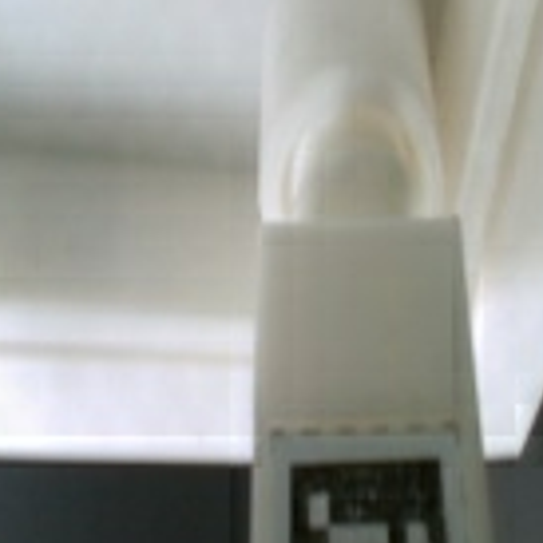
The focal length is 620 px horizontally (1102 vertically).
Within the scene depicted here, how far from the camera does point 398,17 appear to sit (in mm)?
111

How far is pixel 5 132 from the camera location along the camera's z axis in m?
0.138

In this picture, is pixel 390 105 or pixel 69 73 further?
pixel 69 73

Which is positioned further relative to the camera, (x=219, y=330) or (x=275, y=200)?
(x=219, y=330)

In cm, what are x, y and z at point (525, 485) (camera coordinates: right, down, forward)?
(8.4, 4.0, 20.0)

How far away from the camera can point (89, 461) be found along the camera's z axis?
19.6 centimetres

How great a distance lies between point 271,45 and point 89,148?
4.4 centimetres

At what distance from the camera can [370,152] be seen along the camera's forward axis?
0.317 feet

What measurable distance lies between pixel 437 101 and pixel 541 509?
4.71 inches

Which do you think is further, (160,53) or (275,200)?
(160,53)

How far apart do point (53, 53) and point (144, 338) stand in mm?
36

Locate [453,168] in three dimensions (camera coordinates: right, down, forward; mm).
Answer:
(34, -11, 114)

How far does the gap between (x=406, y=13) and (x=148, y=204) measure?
0.192 ft

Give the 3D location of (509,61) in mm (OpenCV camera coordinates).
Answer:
(38, -19, 98)

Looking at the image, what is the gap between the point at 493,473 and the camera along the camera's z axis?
0.646 ft

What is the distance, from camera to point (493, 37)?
0.317ft

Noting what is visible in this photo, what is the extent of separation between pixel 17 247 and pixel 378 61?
7.5cm

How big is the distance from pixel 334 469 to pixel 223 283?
0.190 ft

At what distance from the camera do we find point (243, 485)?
20.1 cm

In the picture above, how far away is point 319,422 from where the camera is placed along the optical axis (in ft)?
0.252

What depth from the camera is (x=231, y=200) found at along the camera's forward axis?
0.452 ft
